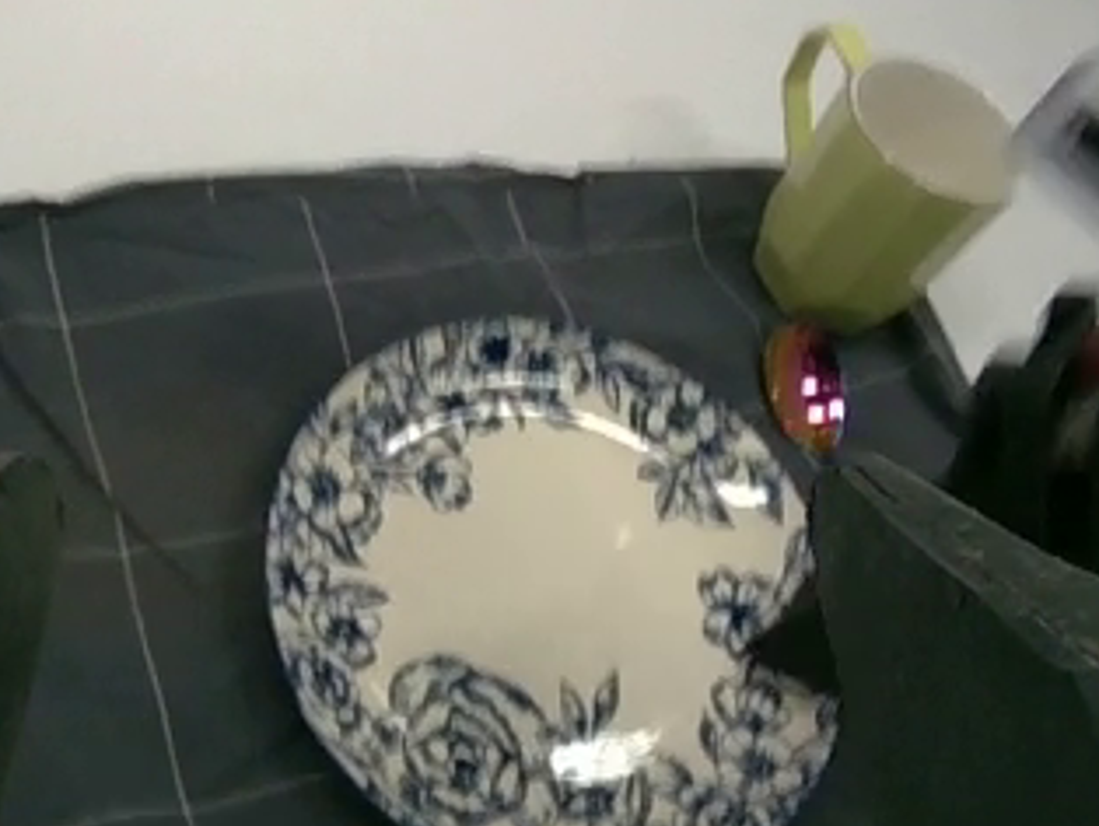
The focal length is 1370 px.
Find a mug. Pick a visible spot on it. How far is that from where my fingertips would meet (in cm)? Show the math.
Where the fingertips would meet: at (435, 467), depth ≈ 14.9 cm
Mug: at (904, 166), depth ≈ 54.3 cm
Ahead = object depth - fingertip depth = 54.3 - 14.9 = 39.4 cm
Right of the fingertips ≈ 17.1 cm
Down from the fingertips ≈ -7.6 cm
Straight-line distance = sqrt(ahead^2 + right^2 + down^2) = sqrt(39.4^2 + 17.1^2 + (-7.6)^2) = 43.6 cm
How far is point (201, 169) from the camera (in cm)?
55.6
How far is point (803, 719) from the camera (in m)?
0.481
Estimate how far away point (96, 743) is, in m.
0.410
